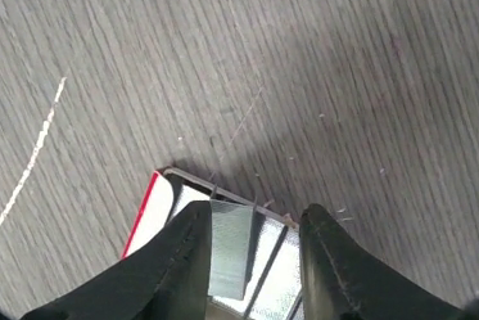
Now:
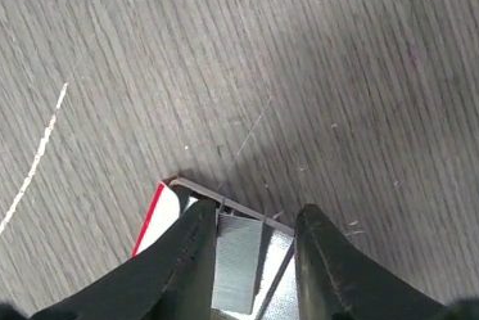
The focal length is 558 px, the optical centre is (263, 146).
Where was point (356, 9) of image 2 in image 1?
[341, 2]
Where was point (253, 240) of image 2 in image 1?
[243, 225]
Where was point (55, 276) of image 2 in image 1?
[54, 267]
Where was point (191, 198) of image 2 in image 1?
[185, 187]
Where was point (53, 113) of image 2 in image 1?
[51, 107]
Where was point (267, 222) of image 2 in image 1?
[258, 210]
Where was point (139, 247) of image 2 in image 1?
[133, 239]
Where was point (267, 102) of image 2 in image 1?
[257, 93]
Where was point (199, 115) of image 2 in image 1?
[192, 106]
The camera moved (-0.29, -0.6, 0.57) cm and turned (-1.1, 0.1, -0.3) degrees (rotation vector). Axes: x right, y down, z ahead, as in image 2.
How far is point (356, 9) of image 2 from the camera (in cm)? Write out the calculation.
In image 1: (341, 2)
Lens distortion: small
Corrected for the turn = (341, 2) rotated by (1.1, -0.1, 0.3) degrees = (341, -9)
Shift in y = -9 − 9 = -18 px
Pixels from centre = -9 − 146 = -155 px
Depth = (focal length × move down − pixels from centre × move ahead) / shift = (558 × (-0.6) − (-155) × 0.57) / (-18) = (-334.8 − (-88.35)) / (-18) = -246.45 / (-18) = 13.7 cm
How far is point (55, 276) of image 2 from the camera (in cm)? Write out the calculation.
In image 1: (54, 267)
Lens distortion: small
Corrected for the turn = (54, 267) rotated by (1.1, -0.1, 0.3) degrees = (53, 255)
Shift in y = 255 − 276 = -21 px
Pixels from centre = 255 − 146 = 109 px
Depth = (focal length × move down − pixels from centre × move ahead) / shift = (558 × (-0.6) − 109 × 0.57) / (-21) = (-334.8 − 62.13) / (-21) = -396.93 / (-21) = 18.9 cm
